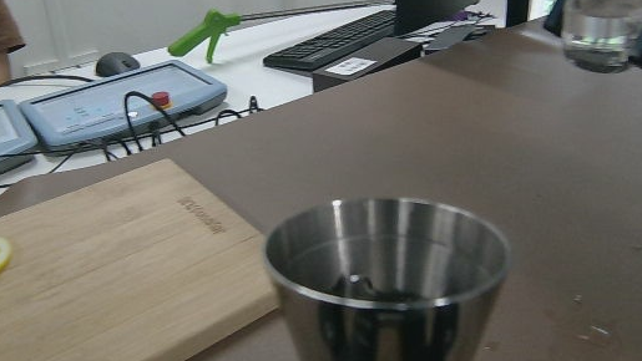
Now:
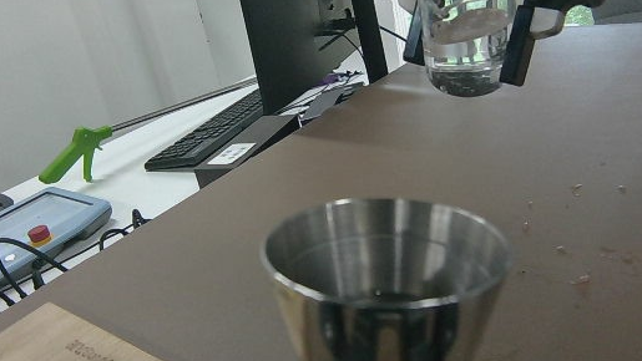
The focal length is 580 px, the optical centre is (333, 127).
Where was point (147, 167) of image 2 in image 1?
[266, 62]
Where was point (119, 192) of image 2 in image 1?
[236, 79]
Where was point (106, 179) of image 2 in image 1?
[226, 65]
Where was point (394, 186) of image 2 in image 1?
[513, 132]
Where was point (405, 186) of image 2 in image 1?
[524, 135]
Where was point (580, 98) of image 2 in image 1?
out of view
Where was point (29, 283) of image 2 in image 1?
[147, 140]
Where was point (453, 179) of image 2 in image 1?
[579, 141]
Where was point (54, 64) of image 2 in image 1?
out of view
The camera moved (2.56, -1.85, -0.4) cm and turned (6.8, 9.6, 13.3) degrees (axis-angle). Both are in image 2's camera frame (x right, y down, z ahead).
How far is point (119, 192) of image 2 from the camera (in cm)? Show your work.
Same point in image 1: (236, 79)
Lens distortion: small
With the camera's turn undone = (236, 79) rotated by (-6.8, -9.6, -13.3) degrees = (132, 183)
Parallax in x = 132 - 119 = 13 px
Pixels from centre = 132 - 333 = -201 px
Depth = (focal length * move right - pixels from centre * move ahead) / parallax = (580 * 2.56 - (-201) * (-0.4)) / 13 = (1484.8 - 80.4) / 13 = 1404.4 / 13 = 108.0 cm
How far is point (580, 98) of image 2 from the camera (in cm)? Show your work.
Same point in image 1: out of view, so can't triangulate
Depth: about 79.8 cm
